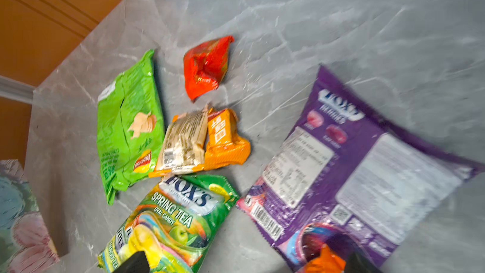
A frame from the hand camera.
### For someone standing across from the camera and looking straight back at it, is the small orange packet at (227,151) to the right or left of the large green packet at (129,115)?
left

### Which direction, left or right, must x grow across the image so that the small orange packet at (227,151) gets a smaller x than the large green packet at (129,115)?
left

